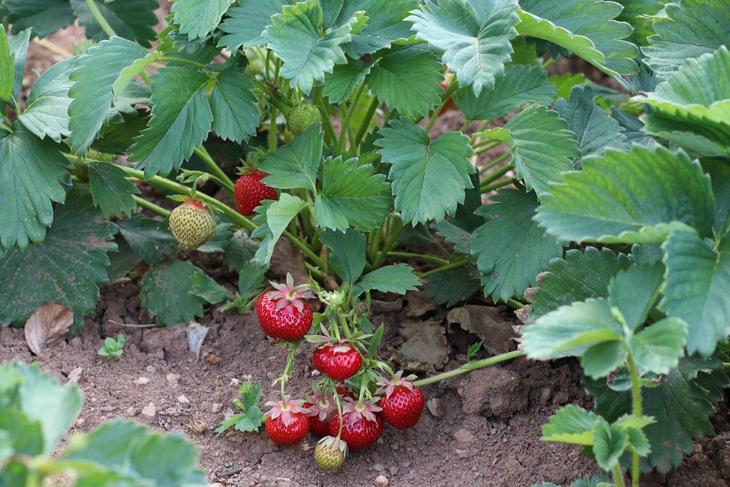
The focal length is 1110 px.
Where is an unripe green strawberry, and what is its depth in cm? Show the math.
Position in the image: (192, 224)
Edges: (191, 199), (192, 248)
Size in pixels = √((192 - 191)² + (248 - 199)²) = 49 px
Actual size ≈ 2.9 cm
Depth = focal length · actual size / size in pixels = 1110 · 2.9 / 49 = 65.7 cm
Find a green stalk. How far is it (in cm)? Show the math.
Position in the image: (470, 367)
Edges: (415, 385), (524, 353)
Size in pixels = √((524 - 415)² + (385 - 353)²) = 114 px
Actual size ≈ 6.4 cm
Depth = focal length · actual size / size in pixels = 1110 · 6.4 / 114 = 62.3 cm
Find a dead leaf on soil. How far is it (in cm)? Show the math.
Position in the image: (47, 326)
Edges: (28, 347), (66, 307)
Size in pixels = √((66 - 28)² + (347 - 307)²) = 55 px
Actual size ≈ 3.3 cm
Depth = focal length · actual size / size in pixels = 1110 · 3.3 / 55 = 66.6 cm
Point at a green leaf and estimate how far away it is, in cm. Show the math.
Position in the image: (628, 198)
Edges: (538, 209), (710, 188)
Size in pixels = √((710 - 538)² + (209 - 188)²) = 173 px
Actual size ≈ 7.9 cm
Depth = focal length · actual size / size in pixels = 1110 · 7.9 / 173 = 50.7 cm
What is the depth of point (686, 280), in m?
0.48
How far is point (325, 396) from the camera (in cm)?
60.5
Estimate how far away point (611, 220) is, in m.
0.51
